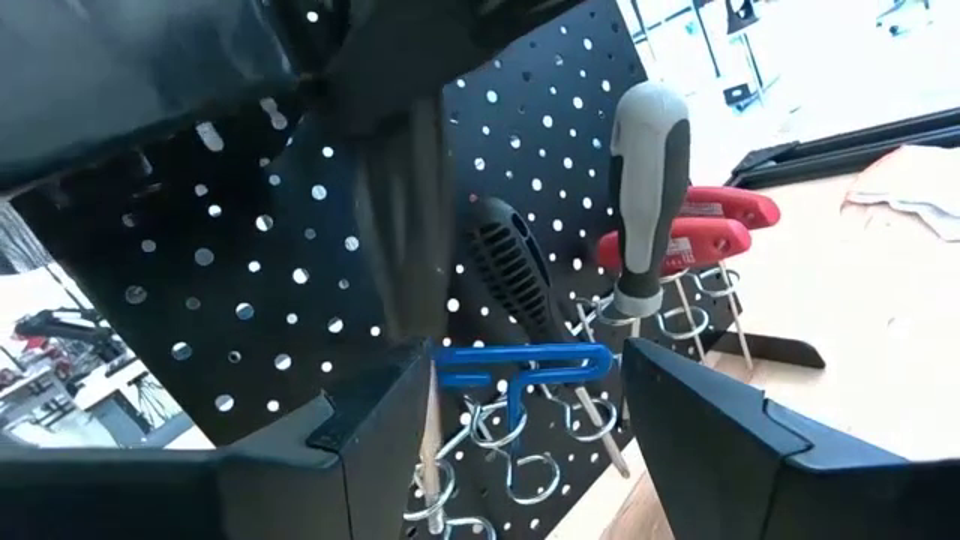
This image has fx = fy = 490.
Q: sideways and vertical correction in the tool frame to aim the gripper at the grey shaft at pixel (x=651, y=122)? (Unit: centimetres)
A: 4.9 centimeters to the right, 4.7 centimeters up.
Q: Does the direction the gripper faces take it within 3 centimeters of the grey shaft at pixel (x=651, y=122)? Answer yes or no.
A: No.
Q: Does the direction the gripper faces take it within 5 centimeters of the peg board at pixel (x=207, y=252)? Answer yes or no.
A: No.
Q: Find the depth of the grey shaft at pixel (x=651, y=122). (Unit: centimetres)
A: 17.3 centimeters.
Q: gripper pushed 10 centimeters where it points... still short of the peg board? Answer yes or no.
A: No.
